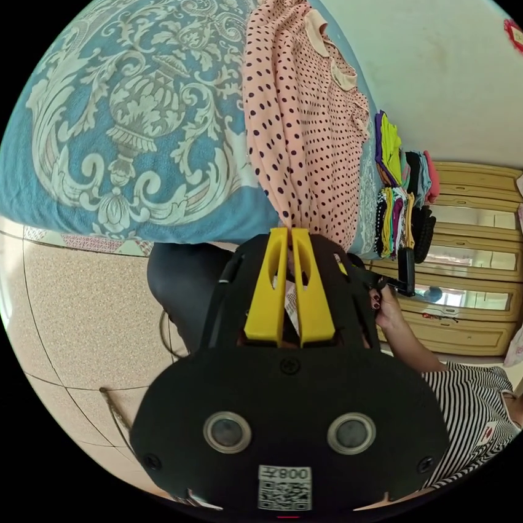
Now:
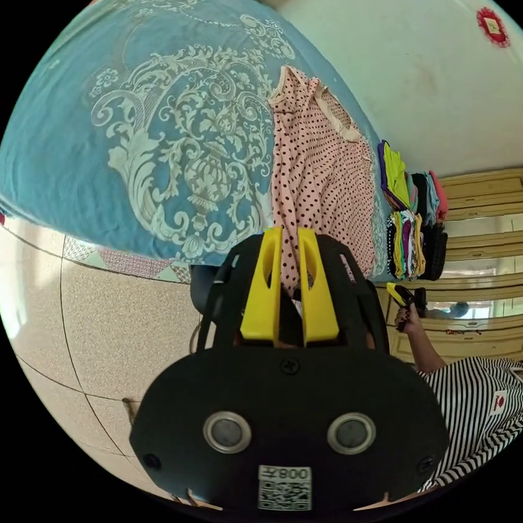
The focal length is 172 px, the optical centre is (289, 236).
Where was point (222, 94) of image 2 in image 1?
[197, 10]
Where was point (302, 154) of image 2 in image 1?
[297, 94]
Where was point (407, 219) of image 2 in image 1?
[399, 197]
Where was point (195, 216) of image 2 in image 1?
[115, 160]
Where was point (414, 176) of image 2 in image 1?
[408, 154]
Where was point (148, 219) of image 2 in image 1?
[48, 172]
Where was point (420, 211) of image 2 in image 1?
[411, 190]
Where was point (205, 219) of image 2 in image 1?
[132, 165]
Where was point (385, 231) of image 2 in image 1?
[375, 206]
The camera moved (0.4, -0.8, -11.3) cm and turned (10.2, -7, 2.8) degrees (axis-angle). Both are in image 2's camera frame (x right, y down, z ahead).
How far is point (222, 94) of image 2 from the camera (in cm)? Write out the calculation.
Match in image 1: (197, 10)
Lens distortion: too large to triangulate
Depth ≈ 26.0 cm
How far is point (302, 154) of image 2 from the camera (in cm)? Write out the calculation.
Match in image 1: (297, 94)
Lens distortion: too large to triangulate
Depth ≈ 40.5 cm
